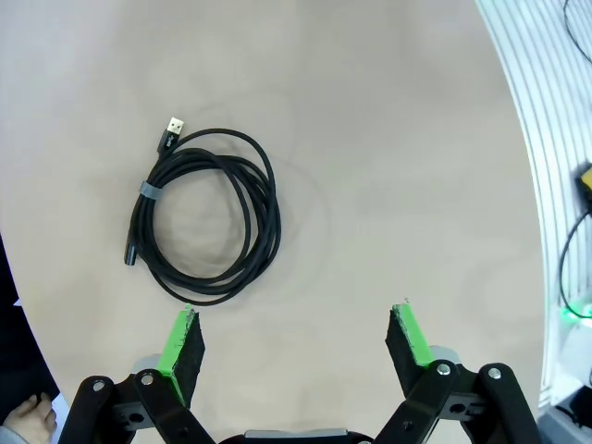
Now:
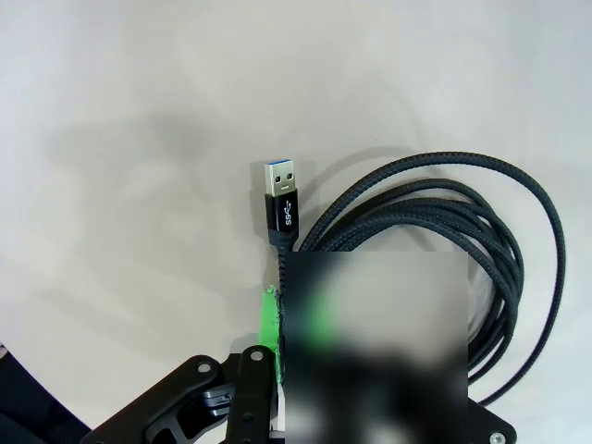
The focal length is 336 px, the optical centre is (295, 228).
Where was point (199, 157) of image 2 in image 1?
[138, 109]
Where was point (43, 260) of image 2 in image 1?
[49, 138]
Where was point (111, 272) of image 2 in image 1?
[79, 152]
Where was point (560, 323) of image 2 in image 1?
[336, 292]
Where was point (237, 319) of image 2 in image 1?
[123, 195]
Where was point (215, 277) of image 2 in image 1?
[122, 168]
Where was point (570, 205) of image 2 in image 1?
[336, 191]
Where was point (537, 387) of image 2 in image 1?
[325, 359]
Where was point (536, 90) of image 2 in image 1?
[313, 113]
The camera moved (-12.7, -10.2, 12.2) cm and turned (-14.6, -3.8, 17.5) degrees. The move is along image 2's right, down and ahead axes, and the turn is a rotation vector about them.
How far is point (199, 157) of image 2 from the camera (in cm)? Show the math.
Same point in image 1: (138, 109)
Lens distortion: too large to triangulate
Depth ≈ 13.5 cm
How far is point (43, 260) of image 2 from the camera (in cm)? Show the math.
Same point in image 1: (49, 138)
Lens distortion: too large to triangulate
Depth ≈ 15.0 cm
